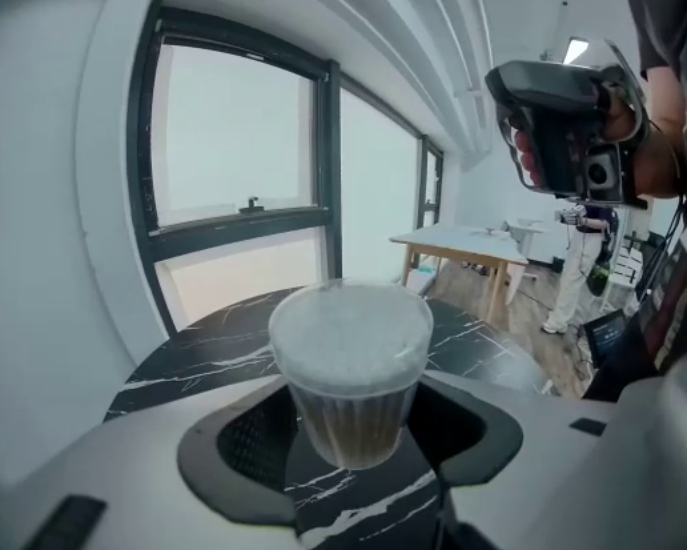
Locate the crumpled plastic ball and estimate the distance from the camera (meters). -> Not in this picture
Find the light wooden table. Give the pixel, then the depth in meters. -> x=467, y=251, 0.9m
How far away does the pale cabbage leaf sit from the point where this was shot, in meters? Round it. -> Not in view
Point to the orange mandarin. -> Not in frame
